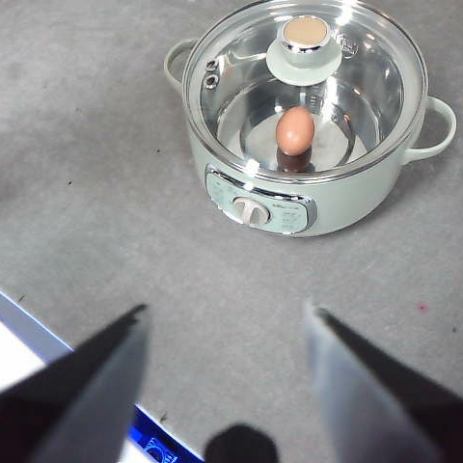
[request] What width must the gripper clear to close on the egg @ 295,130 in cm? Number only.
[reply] 4.1
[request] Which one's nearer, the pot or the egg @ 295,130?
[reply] pot
